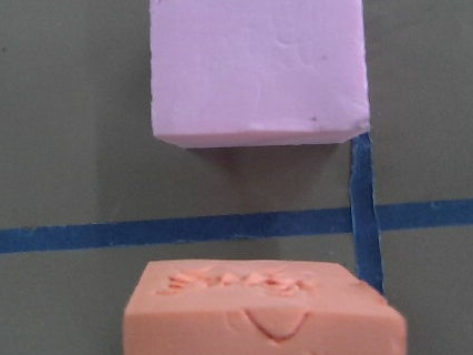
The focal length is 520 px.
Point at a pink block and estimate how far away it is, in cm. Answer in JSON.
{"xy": [256, 23], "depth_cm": 14.9}
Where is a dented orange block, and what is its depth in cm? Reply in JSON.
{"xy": [207, 321], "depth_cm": 11.6}
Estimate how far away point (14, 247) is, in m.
0.206
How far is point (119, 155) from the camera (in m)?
0.207
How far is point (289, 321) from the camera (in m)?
0.117
